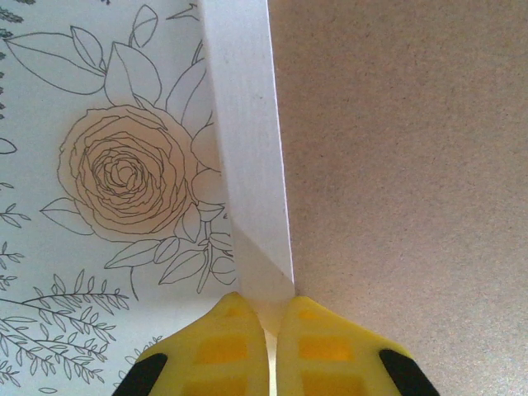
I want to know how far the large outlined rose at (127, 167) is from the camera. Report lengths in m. approx. 0.093 m
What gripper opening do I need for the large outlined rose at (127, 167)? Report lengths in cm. approx. 4.0 cm
